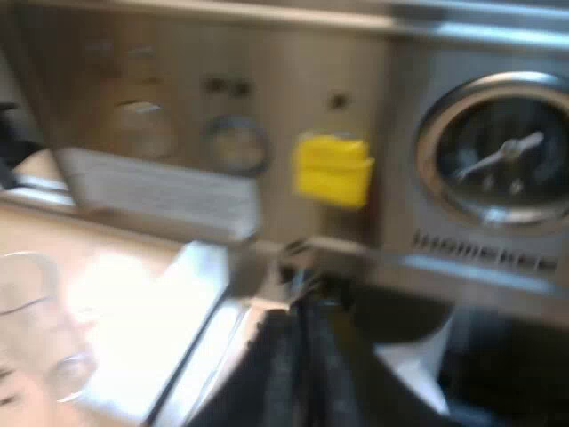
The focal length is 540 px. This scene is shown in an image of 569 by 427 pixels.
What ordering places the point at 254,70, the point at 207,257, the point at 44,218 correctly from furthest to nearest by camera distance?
the point at 44,218 → the point at 207,257 → the point at 254,70

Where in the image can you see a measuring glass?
(31,320)

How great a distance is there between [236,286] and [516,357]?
0.652 ft

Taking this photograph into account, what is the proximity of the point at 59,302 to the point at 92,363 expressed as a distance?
0.096 metres

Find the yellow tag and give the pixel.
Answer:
(333, 169)

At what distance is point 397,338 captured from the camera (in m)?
0.277

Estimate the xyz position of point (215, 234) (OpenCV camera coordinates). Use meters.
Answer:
(-0.027, 0.004, 0.191)

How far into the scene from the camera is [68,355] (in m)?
0.400

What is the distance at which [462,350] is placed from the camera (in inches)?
13.52

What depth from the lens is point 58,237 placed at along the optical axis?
0.553 m

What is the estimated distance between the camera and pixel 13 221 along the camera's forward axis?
0.573 m

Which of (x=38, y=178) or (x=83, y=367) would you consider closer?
(x=83, y=367)

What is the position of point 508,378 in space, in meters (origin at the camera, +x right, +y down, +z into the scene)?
(0.137, 0.099, 0.349)

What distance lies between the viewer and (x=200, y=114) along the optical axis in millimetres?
155

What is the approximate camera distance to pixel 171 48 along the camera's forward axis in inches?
5.57

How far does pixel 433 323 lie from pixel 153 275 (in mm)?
307

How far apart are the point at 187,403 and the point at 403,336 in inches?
6.41

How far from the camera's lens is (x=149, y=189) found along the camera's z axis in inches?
7.27
